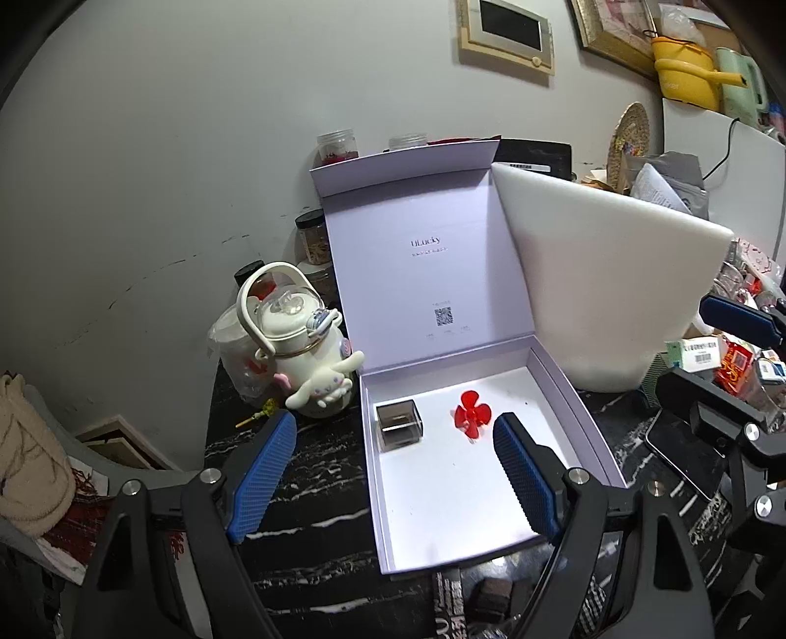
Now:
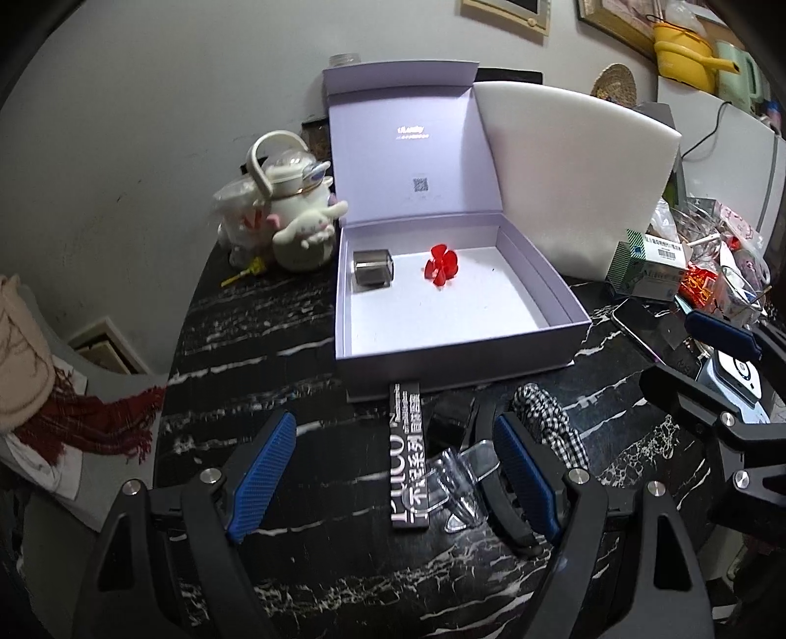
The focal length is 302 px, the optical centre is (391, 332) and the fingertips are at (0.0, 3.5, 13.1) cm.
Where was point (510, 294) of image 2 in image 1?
[544, 435]
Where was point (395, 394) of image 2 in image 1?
[438, 582]
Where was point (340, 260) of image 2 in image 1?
[363, 415]
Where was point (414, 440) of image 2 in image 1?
[457, 620]
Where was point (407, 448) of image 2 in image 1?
[452, 627]
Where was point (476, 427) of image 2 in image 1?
[511, 607]
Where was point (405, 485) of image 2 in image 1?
out of view
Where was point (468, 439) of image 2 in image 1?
[504, 617]
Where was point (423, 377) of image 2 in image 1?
[463, 563]
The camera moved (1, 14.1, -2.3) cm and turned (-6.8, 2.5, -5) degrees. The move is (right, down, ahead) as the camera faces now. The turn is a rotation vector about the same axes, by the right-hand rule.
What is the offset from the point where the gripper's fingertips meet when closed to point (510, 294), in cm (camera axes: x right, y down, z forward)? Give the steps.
Match in image 1: (544, 435)
Lens distortion: too large to triangulate
Depth by eye ≈ 33.9 cm
Right of the camera ≈ 14.1 cm
Down from the camera ≈ -4.6 cm
From the fingertips = (right, down, depth) - fingertips = (14.1, -4.6, 33.9) - (0.0, 3.5, 13.1) = (14.1, -8.1, 20.8) cm
Between the fingers? no
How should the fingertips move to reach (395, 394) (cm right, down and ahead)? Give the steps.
Match in image 1: (438, 582)
Lens distortion: too large to triangulate
Depth by eye ≈ 23.8 cm
Right of the camera = (x - centre x) × depth / focal length = (395 - 391) × 23.8 / 302 = 0.3 cm
Down from the camera = (y - centre y) × depth / focal length = (394 - 332) × 23.8 / 302 = 4.9 cm
From the fingertips = (right, down, depth) - fingertips = (0.3, 4.9, 23.8) - (0.0, 3.5, 13.1) = (0.3, 1.4, 10.7) cm
Between the fingers? no
